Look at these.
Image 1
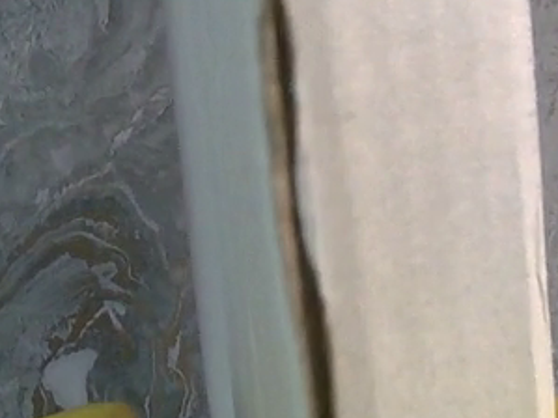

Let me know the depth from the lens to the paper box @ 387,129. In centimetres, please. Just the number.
6.8
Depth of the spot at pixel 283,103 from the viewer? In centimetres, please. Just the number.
6.8
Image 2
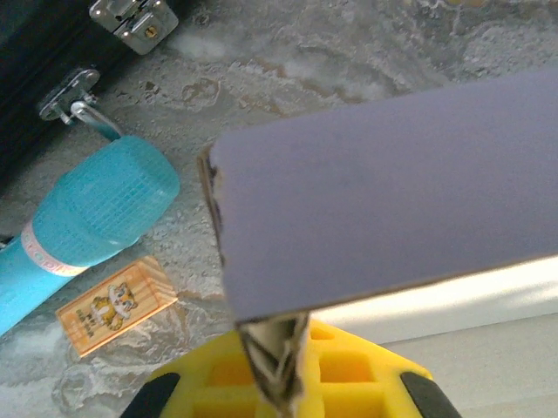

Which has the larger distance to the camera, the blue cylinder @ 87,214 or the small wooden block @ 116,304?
small wooden block
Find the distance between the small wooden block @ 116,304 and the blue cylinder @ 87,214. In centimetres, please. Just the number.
5.7
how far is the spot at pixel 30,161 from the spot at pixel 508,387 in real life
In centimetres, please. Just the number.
28.1
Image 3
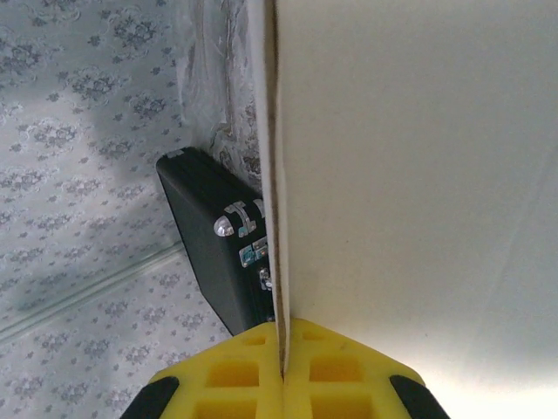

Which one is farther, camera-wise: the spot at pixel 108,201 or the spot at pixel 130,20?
spot at pixel 108,201
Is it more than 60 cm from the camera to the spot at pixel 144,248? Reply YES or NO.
YES
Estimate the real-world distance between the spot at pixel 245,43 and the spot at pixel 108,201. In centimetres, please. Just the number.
44.3
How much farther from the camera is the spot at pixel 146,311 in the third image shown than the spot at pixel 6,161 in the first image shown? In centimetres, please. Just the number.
53.8
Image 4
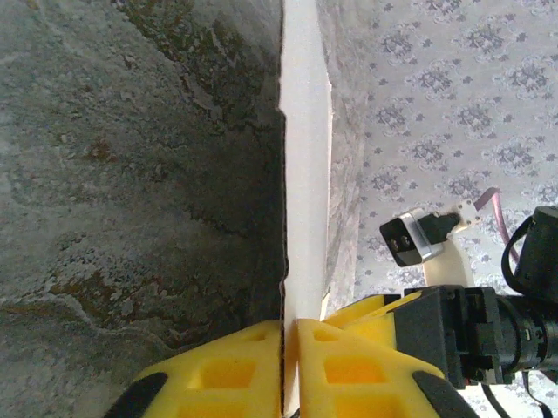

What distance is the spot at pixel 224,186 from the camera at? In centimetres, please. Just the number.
15.7
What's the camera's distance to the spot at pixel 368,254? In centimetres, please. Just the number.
64.8
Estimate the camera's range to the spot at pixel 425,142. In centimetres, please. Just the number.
57.4
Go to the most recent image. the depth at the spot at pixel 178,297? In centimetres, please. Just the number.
13.4
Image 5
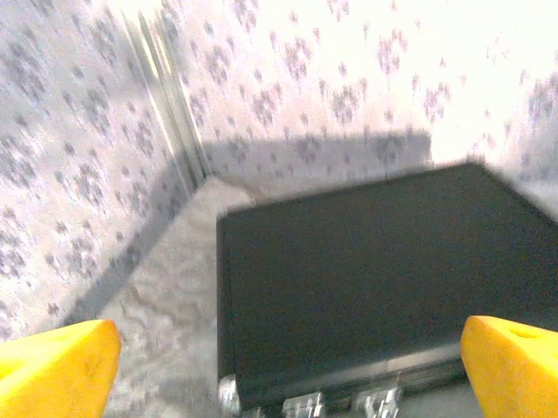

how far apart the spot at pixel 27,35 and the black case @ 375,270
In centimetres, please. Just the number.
38.7
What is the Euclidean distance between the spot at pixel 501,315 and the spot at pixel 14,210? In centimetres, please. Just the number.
41.5
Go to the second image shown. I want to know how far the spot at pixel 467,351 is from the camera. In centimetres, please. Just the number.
16.2
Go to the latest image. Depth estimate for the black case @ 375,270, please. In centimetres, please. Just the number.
26.8
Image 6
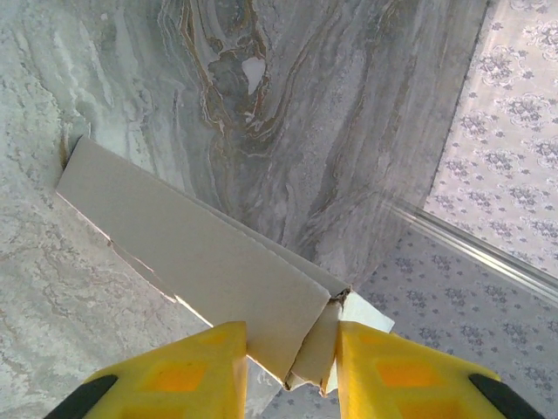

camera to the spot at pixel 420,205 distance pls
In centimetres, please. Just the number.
77.2
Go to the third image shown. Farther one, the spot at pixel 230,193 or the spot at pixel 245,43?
spot at pixel 230,193
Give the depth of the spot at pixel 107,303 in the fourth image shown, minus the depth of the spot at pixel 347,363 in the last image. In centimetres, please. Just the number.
3.3
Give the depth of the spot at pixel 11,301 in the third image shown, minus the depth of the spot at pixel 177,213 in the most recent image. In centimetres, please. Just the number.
54.4
